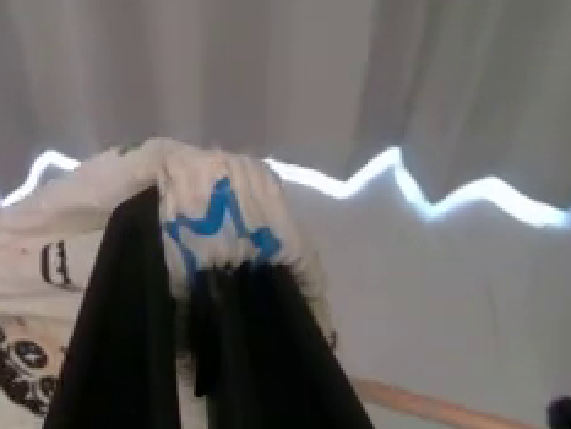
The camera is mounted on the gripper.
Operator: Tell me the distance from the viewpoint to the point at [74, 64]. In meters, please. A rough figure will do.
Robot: ~1.3 m
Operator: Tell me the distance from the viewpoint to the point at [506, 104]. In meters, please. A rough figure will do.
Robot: ~1.3 m
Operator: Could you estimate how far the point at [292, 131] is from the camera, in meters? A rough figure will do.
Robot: ~1.4 m
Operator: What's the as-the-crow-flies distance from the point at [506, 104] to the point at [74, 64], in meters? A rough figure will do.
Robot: ~0.7 m
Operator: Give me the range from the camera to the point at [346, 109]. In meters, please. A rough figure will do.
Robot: ~1.4 m
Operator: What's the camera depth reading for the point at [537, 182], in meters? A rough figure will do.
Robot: ~1.4 m
